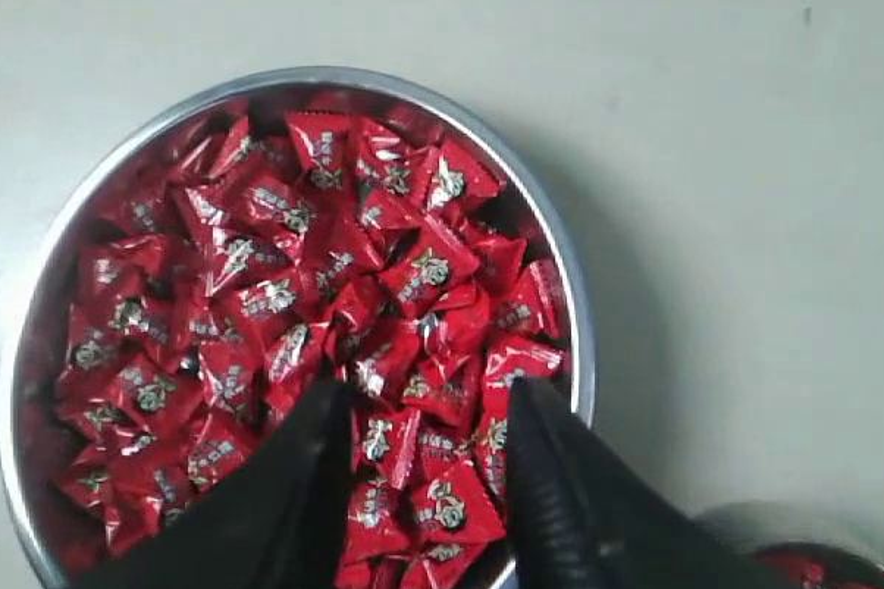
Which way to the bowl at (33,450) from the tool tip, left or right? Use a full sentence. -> To bring the tool in line with the bowl at (33,450), nudge it left.
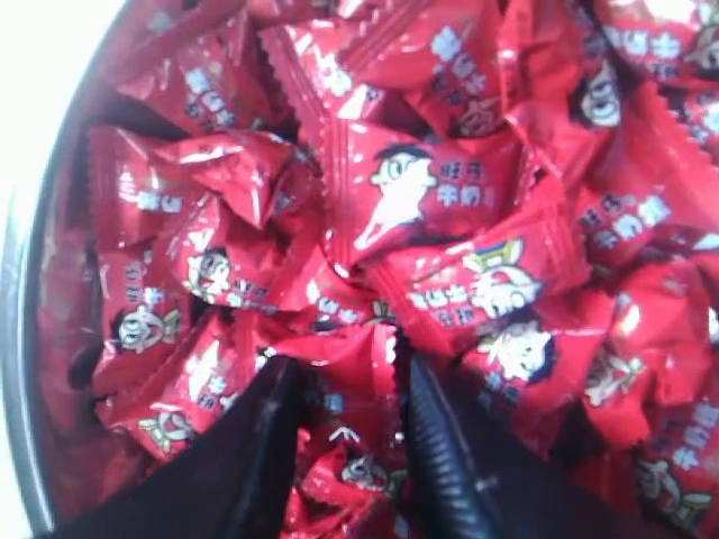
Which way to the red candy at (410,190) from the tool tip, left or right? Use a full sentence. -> To bring the tool in line with the red candy at (410,190), nudge it right.
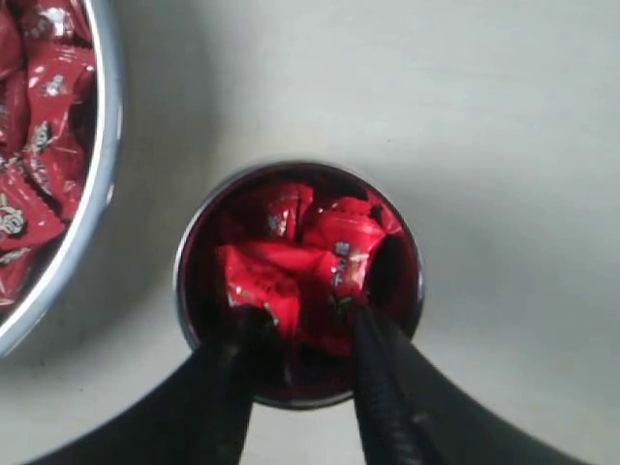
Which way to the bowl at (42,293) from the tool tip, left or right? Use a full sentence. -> To bring the tool in line with the bowl at (42,293), nudge it left.
